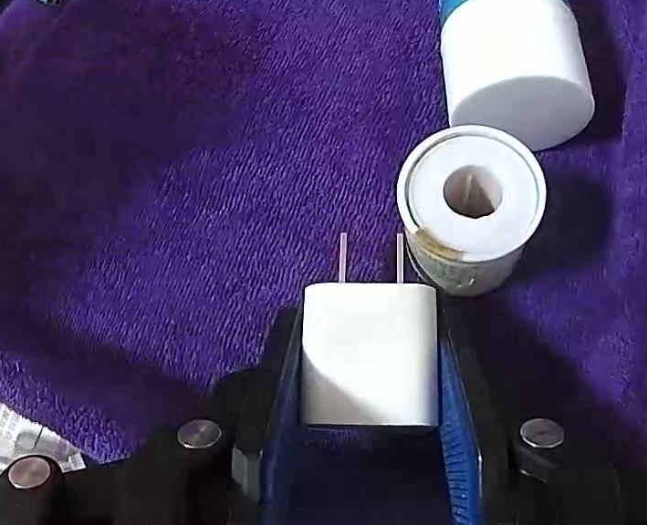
The surface at x=564, y=469 and the surface at x=240, y=454 are 2 in apart.
From where the picture was taken, the surface at x=417, y=216 is about 4 in away.
The estimated depth of the surface at x=240, y=454 from the camera is 3 in.
The distance between the lens and the surface at x=63, y=447 is 6 in.
The distance separating the surface at x=486, y=192 and the surface at x=210, y=187 is roughly 3 in.
